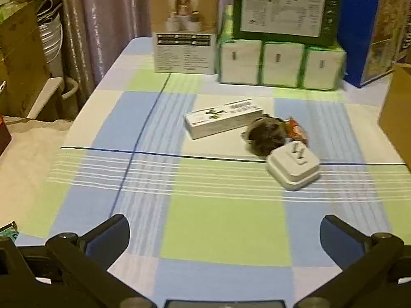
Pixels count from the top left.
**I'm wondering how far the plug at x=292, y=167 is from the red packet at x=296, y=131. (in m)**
0.083

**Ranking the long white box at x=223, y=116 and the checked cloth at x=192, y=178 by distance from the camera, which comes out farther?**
long white box

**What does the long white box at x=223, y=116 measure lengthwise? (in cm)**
13.2

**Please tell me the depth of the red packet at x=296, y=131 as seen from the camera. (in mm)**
469

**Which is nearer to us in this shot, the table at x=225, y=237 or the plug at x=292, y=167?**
table

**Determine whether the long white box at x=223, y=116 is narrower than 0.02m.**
No

